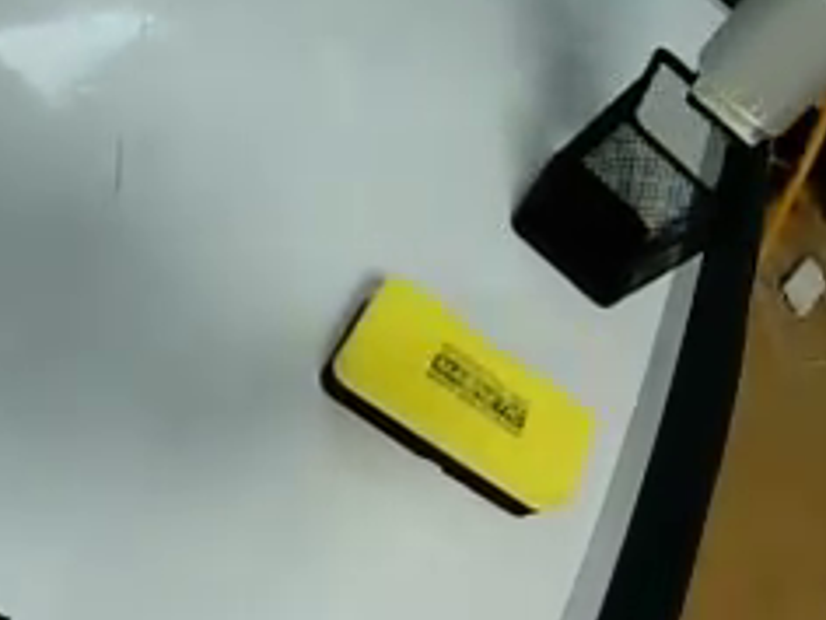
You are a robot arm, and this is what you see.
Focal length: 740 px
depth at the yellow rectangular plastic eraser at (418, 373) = 28.2 centimeters
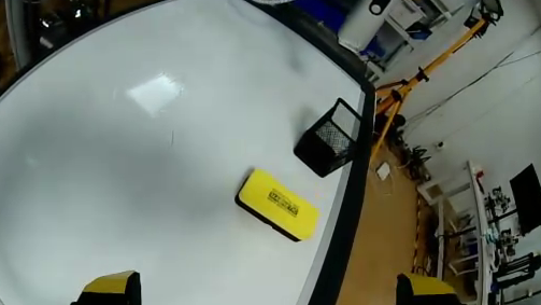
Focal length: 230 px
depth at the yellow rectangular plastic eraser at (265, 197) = 28.2 centimeters
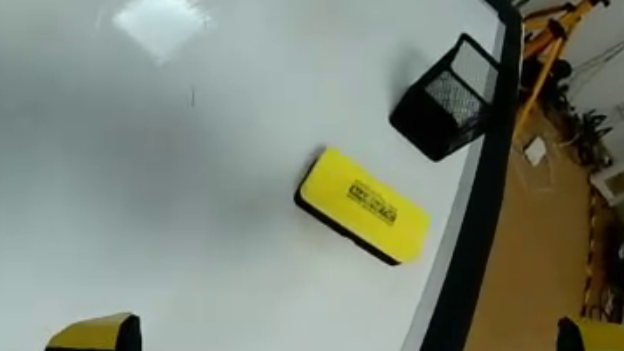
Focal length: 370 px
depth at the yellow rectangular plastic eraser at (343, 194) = 28.2 centimeters
